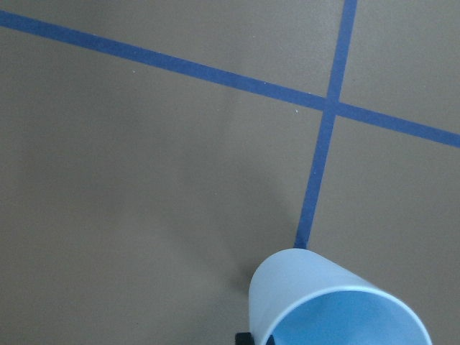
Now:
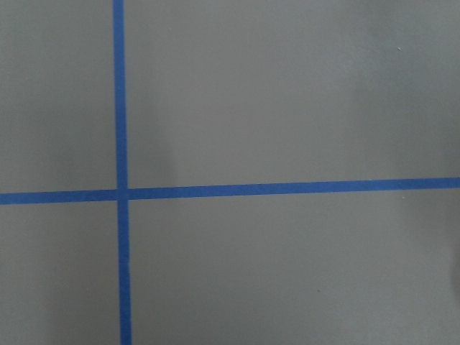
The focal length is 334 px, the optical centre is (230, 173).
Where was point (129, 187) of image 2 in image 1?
out of view
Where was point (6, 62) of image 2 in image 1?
out of view
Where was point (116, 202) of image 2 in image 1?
out of view
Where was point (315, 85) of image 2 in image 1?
out of view
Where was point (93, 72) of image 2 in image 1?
out of view
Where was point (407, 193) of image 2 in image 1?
[142, 69]
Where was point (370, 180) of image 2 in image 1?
[95, 36]
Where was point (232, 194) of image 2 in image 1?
out of view
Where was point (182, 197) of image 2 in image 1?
out of view
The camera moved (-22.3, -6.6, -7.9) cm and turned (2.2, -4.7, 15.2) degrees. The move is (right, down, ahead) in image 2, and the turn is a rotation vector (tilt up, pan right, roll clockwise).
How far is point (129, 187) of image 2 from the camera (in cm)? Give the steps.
Same point in image 1: out of view, so can't triangulate
Depth ≈ 30.4 cm
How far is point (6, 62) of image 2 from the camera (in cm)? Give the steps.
Same point in image 1: out of view, so can't triangulate
Depth ≈ 30.8 cm
